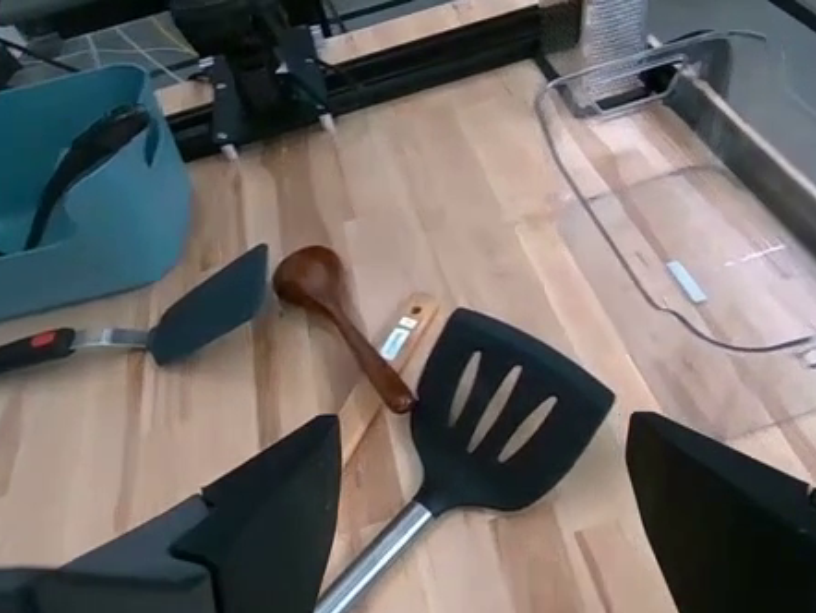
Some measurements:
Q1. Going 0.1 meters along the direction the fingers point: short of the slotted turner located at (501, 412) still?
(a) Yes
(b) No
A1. a

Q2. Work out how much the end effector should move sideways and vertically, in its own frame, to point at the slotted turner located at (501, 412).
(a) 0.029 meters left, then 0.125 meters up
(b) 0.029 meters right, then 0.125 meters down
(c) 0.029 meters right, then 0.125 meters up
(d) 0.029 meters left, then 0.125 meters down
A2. b

